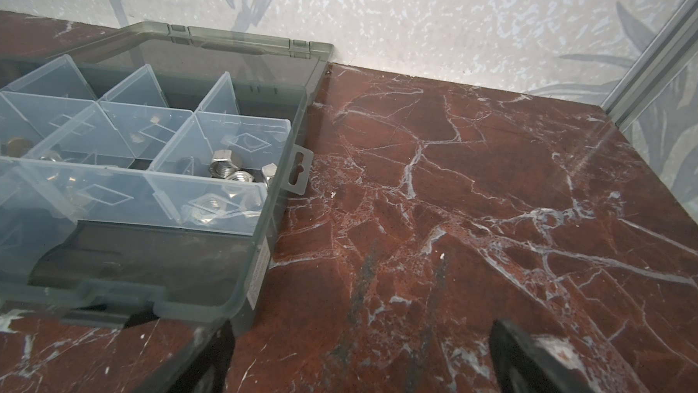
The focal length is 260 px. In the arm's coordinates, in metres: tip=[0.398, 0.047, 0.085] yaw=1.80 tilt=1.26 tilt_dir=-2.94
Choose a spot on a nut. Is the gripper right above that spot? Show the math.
Nut: at (227, 163)
Spot straight below the gripper: (345, 378)
Offset right in the image ≈ -0.102 m
Offset up in the image ≈ 0.133 m
Image right, in the arm's axes = (cos(yaw), sin(yaw)) = (cos(1.80), sin(1.80)) = (-0.227, 0.974)
Image up, in the arm's axes = (-sin(yaw), cos(yaw)) = (-0.974, -0.227)
Move = offset right × image right + offset up × image up = -0.102 × (-0.227, 0.974) + 0.133 × (-0.974, -0.227) = (-0.106, -0.130) m
New position = tip + move = (0.398, 0.047) + (-0.106, -0.130) = (0.292, -0.083) m
Distance to move = √((-0.106)² + (-0.130)²) = 0.168 m
Lined up (within 0.02 m)? 0.168 ≥ 0.02, so no
